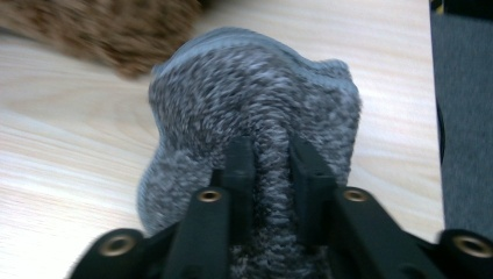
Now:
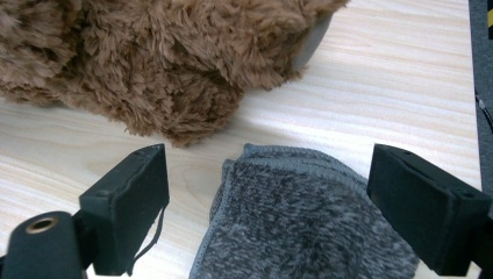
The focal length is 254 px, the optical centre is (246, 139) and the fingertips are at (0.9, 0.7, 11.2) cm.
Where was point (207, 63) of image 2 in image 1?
out of view
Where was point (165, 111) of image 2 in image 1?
[102, 12]
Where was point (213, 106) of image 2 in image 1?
[163, 15]
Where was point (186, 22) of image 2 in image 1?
out of view
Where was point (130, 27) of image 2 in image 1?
out of view
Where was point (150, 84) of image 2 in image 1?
out of view
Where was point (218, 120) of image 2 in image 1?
[170, 37]
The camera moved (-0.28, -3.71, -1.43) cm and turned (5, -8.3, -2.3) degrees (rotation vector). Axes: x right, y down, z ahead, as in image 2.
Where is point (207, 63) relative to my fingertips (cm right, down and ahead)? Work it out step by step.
In image 1: out of view, so can't triangulate
Depth by eye ≈ 13.5 cm
Right of the camera = (x - centre x) * depth / focal length = (207 - 246) * 13.5 / 254 = -2.1 cm
Down from the camera = (y - centre y) * depth / focal length = (63 - 139) * 13.5 / 254 = -4.0 cm
From the fingertips = (right, down, depth) - fingertips = (-2.1, -4.0, 13.5) - (0.9, 0.7, 11.2) = (-3.0, -4.7, 2.3) cm
Between the fingers? no
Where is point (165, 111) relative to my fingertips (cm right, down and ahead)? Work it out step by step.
In image 1: (102, 12)
Lens distortion: small
Corrected for the turn = (102, 12) rotated by (-5, 8.3, 2.3) degrees = (156, 41)
Shift in y = 41 - 111 = -70 px
Pixels from centre = 41 - 139 = -98 px
Depth = (focal length * move down - pixels from centre * move ahead) / shift = (254 * (-3.71) - (-98) * (-1.43)) / (-70) = (-942.34 - 140.14) / (-70) = -1082.48 / (-70) = 15.5 cm
Right of the camera = (x - centre x) * depth / focal length = (165 - 246) * 15.5 / 254 = -4.9 cm
Down from the camera = (y - centre y) * depth / focal length = (111 - 139) * 15.5 / 254 = -1.7 cm
From the fingertips = (right, down, depth) - fingertips = (-4.9, -1.7, 15.5) - (0.9, 0.7, 11.2) = (-5.8, -2.4, 4.3) cm
Between the fingers? no
